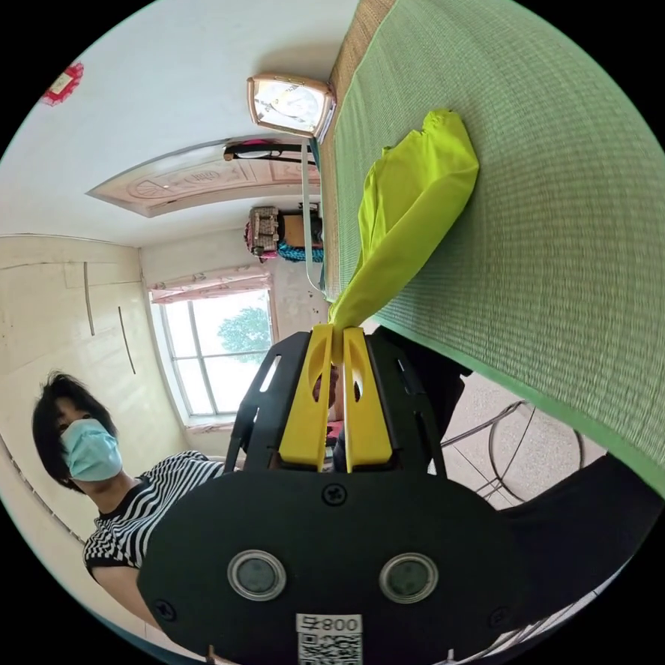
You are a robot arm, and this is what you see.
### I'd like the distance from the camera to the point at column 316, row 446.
The camera is 6 cm from the point at column 316, row 446.

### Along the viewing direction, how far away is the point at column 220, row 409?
About 378 cm.

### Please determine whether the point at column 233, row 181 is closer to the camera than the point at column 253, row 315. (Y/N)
Y

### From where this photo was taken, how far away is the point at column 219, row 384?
I'd say 360 cm.

